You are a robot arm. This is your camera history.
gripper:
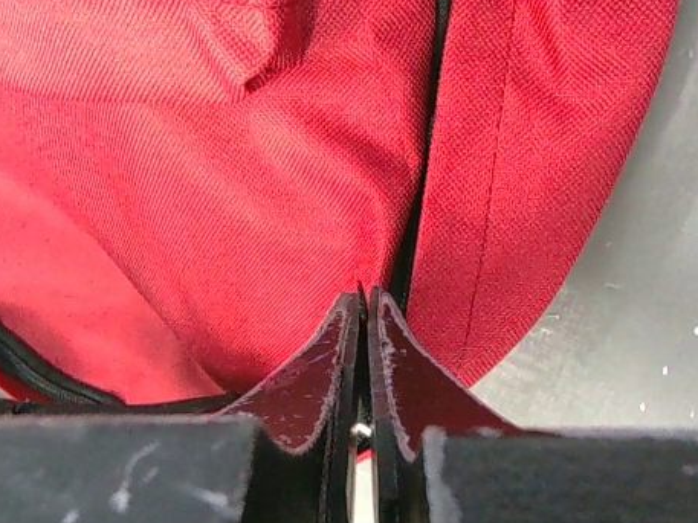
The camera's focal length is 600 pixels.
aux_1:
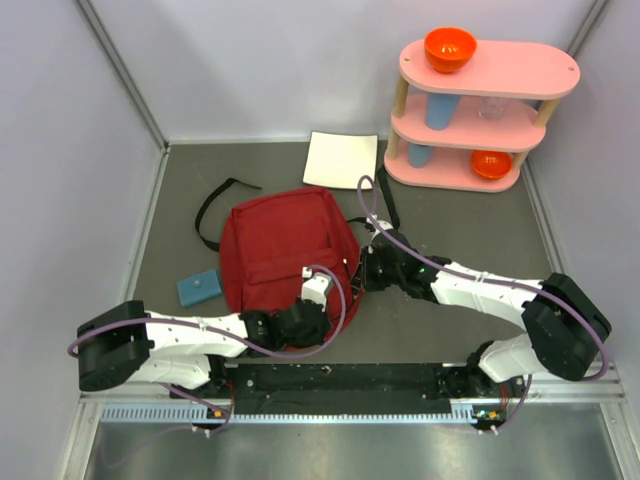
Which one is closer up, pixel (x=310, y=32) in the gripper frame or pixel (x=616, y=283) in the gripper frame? Pixel (x=310, y=32) in the gripper frame.
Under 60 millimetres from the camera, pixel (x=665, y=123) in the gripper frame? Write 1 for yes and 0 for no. 0
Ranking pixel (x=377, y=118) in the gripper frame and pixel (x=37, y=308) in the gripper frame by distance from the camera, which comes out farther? Pixel (x=37, y=308) in the gripper frame.
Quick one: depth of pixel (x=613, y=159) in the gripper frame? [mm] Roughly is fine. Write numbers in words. One hundred forty-seven millimetres.
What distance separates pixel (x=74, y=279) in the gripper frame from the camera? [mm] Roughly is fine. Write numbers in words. Two hundred seventy millimetres.
